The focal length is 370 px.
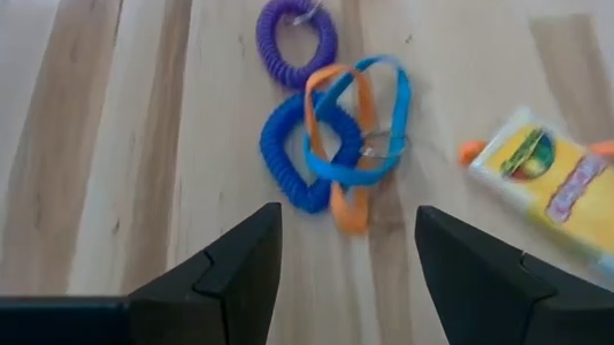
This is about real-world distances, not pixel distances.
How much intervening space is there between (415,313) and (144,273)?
11.5cm

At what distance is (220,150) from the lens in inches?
7.18

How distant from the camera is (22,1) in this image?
0.24m

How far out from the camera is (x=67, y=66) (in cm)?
21.5

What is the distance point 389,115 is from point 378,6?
7.0 cm

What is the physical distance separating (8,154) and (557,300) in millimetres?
242

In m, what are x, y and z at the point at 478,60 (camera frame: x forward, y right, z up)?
(0.183, 0.087, 0.057)

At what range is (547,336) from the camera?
5.4 centimetres

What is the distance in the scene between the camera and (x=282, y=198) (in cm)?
16.9

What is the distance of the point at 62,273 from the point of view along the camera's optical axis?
0.554 ft

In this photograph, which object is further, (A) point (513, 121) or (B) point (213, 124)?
(B) point (213, 124)

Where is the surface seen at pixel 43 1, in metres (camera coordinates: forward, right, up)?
(0.238, -0.171, 0.110)

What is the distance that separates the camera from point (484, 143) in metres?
0.16

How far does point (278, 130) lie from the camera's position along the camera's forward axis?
0.17 metres

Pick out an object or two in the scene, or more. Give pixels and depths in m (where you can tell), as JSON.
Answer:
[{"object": "yellow packet", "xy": [582, 200], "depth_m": 0.137}, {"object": "orange band", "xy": [367, 102]}]

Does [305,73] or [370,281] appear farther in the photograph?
[305,73]

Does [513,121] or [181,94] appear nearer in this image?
[513,121]

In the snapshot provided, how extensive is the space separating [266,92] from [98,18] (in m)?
0.12
